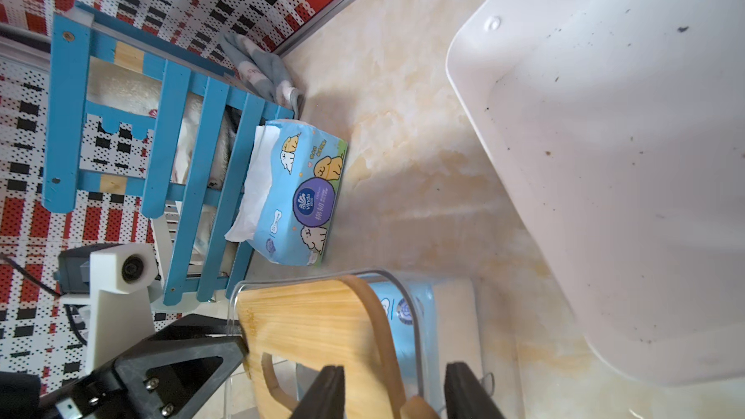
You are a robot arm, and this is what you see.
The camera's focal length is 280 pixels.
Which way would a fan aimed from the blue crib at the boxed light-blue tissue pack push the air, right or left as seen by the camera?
Right.
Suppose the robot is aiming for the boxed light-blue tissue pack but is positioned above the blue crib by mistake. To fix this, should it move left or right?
Right.
